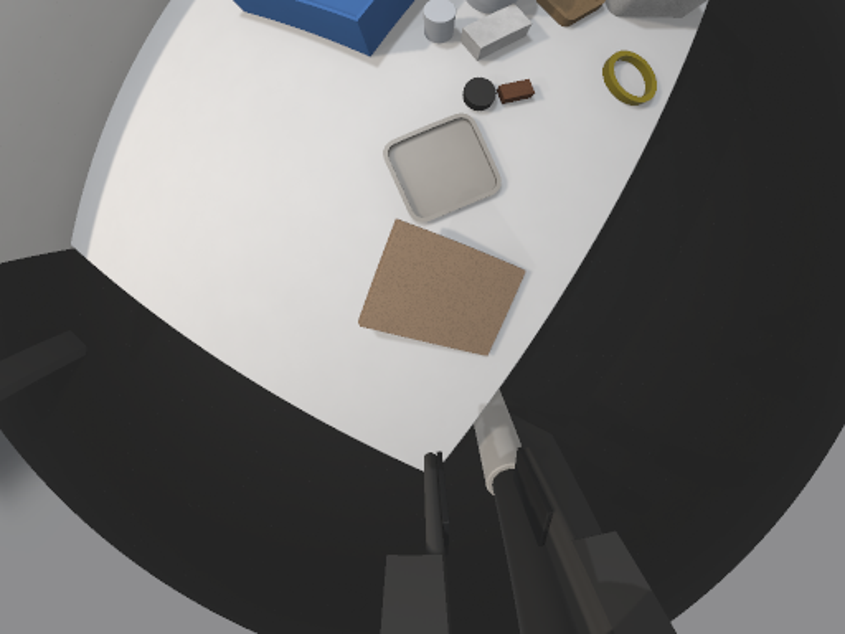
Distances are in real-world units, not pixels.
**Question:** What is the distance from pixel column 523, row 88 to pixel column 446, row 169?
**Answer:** ~0.174m.

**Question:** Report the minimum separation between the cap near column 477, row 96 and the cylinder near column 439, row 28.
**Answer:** ~0.084m.

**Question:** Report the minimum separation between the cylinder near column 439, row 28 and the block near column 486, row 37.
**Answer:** ~0.015m.

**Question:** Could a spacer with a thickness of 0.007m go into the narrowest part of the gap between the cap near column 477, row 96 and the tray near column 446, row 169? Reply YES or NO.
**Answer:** YES.

